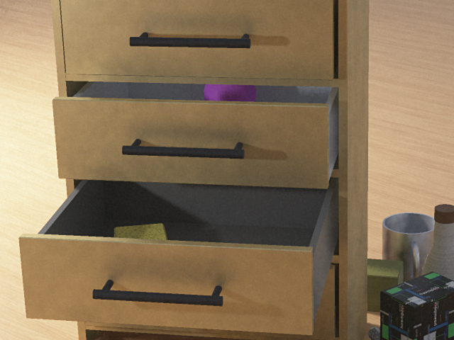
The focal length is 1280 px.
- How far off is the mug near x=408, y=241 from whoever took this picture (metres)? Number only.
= 2.02
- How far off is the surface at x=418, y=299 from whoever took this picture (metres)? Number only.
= 1.65
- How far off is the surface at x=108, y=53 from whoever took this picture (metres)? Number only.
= 1.55
